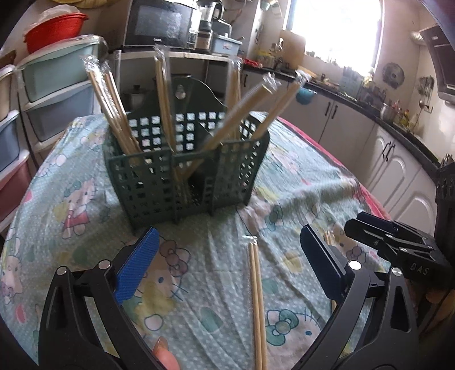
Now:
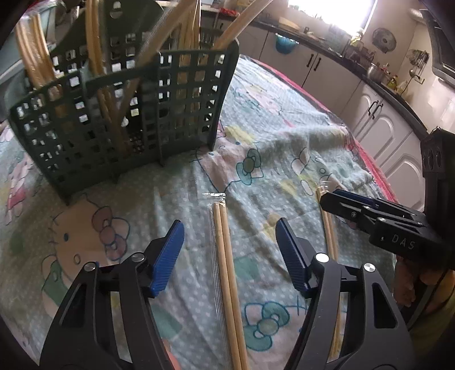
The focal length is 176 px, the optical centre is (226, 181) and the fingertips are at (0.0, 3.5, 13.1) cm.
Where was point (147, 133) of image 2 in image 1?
[206, 192]
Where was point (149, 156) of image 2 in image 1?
[203, 208]
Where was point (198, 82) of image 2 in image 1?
[242, 160]
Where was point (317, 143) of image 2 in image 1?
[327, 197]
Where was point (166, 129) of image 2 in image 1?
[218, 190]
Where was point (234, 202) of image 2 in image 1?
[262, 243]
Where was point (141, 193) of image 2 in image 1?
[198, 233]
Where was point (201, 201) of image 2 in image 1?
[240, 241]
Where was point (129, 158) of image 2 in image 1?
[189, 208]
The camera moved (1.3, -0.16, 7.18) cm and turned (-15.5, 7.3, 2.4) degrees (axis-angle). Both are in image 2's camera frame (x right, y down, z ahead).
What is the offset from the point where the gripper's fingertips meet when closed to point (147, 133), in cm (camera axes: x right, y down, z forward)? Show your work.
Match in image 1: (206, 192)
Lens distortion: too large to triangulate
Estimated depth ≈ 12.9 cm
Right of the camera ≈ -6.4 cm
Down from the camera ≈ -4.0 cm
Offset = (right, down, depth) - fingertips = (-6.4, -4.0, 12.9) - (0.0, 3.5, 13.1) = (-6.4, -7.5, -0.2) cm
Between the fingers? no
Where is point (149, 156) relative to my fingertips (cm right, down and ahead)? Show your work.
Match in image 1: (203, 208)
Lens distortion: too large to triangulate
Estimated depth ≈ 15.2 cm
Right of the camera ≈ -7.2 cm
Down from the camera ≈ -2.3 cm
Offset = (right, down, depth) - fingertips = (-7.2, -2.3, 15.2) - (0.0, 3.5, 13.1) = (-7.2, -5.8, 2.1) cm
Between the fingers? no
